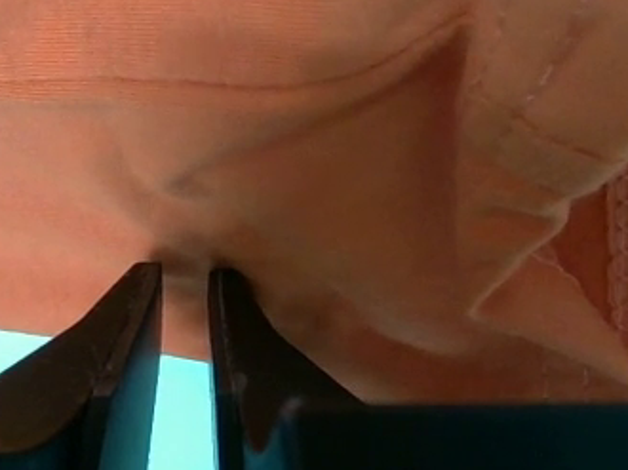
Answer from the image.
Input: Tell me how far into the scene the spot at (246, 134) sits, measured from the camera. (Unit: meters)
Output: Around 0.115 meters.
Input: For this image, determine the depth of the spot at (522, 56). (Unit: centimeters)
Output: It's about 9.7 centimeters away.
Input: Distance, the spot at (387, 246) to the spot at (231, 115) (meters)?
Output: 0.034 meters or so.
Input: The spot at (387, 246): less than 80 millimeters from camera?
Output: no
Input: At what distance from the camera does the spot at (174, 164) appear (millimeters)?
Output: 121 millimeters or so.
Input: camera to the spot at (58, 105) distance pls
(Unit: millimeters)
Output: Depth: 124 millimeters.
